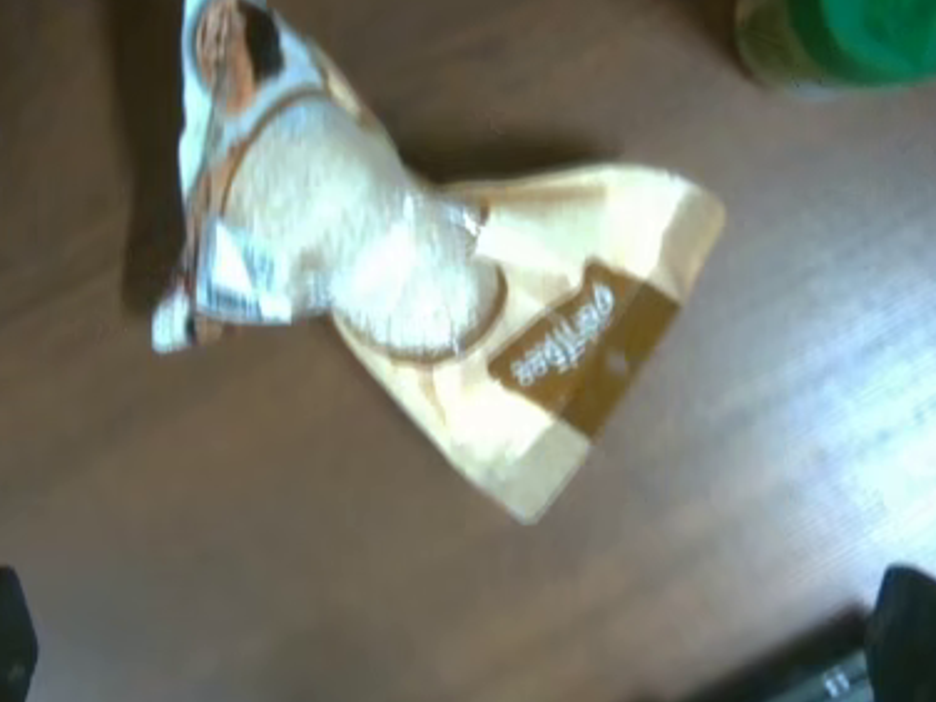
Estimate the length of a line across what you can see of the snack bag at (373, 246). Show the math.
Actual span ≈ 19.7 cm
Opposite edges: (180, 159), (639, 366)
Span in the image = sqrt((639 - 180)^2 + (366 - 159)^2) = 504 px
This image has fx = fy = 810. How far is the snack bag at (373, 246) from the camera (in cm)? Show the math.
Depth = focal length * actual span / span in the image = 810 * 19.7 / 504 = 31.7 cm
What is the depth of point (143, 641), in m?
0.39
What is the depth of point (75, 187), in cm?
34.7
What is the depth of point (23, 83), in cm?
33.9
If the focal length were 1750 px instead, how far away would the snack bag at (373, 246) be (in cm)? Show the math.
Depth = focal length * actual span / span in the image = 1750 * 19.7 / 504 = 68.4 cm
